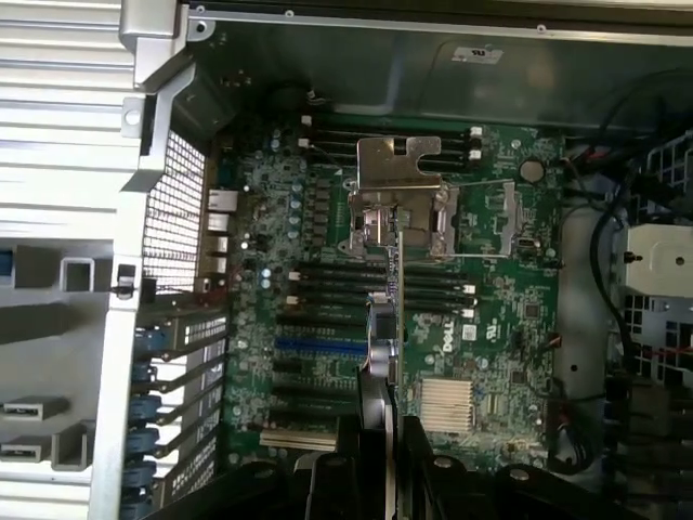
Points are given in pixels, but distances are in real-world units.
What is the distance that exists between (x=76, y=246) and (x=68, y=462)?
0.19 m

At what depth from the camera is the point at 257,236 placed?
14.99 inches

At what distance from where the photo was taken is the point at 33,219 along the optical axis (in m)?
0.41

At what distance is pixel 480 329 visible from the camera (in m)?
0.37

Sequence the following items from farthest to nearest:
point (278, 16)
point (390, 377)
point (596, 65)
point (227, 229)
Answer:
1. point (227, 229)
2. point (596, 65)
3. point (278, 16)
4. point (390, 377)

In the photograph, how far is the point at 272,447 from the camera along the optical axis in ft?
1.21

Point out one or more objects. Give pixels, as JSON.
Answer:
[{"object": "card", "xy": [396, 314]}]

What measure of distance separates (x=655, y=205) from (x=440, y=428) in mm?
258

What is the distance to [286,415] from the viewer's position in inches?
14.71

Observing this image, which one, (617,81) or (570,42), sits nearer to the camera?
(570,42)

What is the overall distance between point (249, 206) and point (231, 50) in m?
0.14

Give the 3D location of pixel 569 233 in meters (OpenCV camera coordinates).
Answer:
(0.199, -0.028, 0.377)

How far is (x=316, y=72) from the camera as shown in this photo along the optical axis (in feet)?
1.04

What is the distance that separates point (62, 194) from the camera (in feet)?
1.36

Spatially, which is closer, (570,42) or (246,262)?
(570,42)

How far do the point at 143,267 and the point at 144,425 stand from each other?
0.09 m

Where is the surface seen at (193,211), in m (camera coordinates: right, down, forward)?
(-0.116, -0.041, 0.323)

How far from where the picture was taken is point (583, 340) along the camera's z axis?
1.220ft
